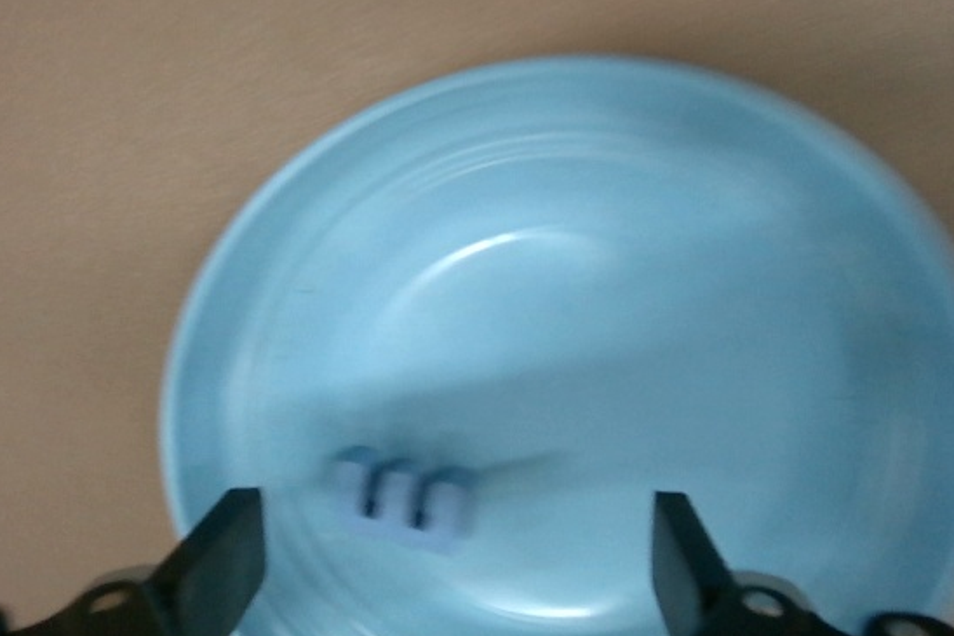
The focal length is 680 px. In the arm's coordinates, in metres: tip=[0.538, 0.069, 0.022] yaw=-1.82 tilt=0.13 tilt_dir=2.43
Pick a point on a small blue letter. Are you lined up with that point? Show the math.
Small blue letter: at (401, 492)
Spot straight below the gripper: (465, 494)
Error right in the image ≈ -0.018 m
Error up in the image ≈ 0.001 m
Image right, in the arm's axes = (cos(yaw), sin(yaw)) = (cos(-1.82), sin(-1.82)) = (-0.247, -0.969)
Image up, in the arm's axes = (-sin(yaw), cos(yaw)) = (0.969, -0.247)
Move = error right × image right + error up × image up = -0.018 × (-0.247, -0.969) + 0.001 × (0.969, -0.247) = (0.005, 0.017) m
Target = tip + move = (0.538, 0.069) + (0.005, 0.017) = (0.543, 0.086) m
Length of the move = √(0.005² + 0.017²) = 0.018 m
Lined up (within 0.02 m)? 0.018 < 0.02, so yes
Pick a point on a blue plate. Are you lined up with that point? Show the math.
Blue plate: at (773, 288)
Spot straight below the gripper: (465, 494)
Error right in the image ≈ 0.080 m
Error up in the image ≈ 0.055 m
Image right, in the arm's axes = (cos(yaw), sin(yaw)) = (cos(-1.82), sin(-1.82)) = (-0.247, -0.969)
Image up, in the arm's axes = (-sin(yaw), cos(yaw)) = (0.969, -0.247)
Move = error right × image right + error up × image up = 0.080 × (-0.247, -0.969) + 0.055 × (0.969, -0.247) = (0.034, -0.091) m
Target = tip + move = (0.538, 0.069) + (0.034, -0.091) = (0.572, -0.022) m
Length of the move = √(0.034² + (-0.091)²) = 0.097 m
Lined up (within 0.02 m)? 0.097 ≥ 0.02, so no
